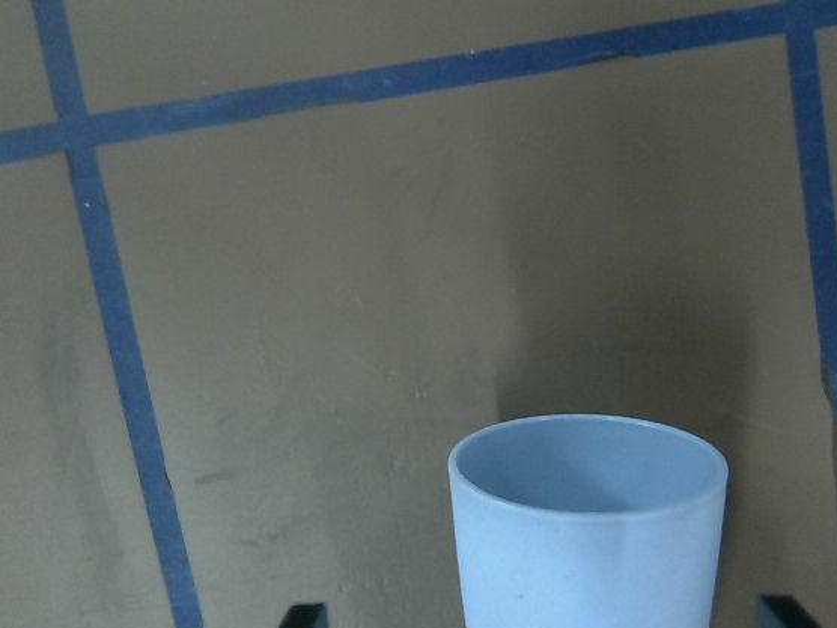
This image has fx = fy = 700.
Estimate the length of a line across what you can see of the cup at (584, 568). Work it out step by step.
Real span ≈ 7.0 cm
Edges: (459, 568), (715, 568)
Span in the image = 715 - 459 = 256 px
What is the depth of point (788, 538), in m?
0.250
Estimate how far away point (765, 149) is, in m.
0.232
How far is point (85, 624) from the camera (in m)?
0.245
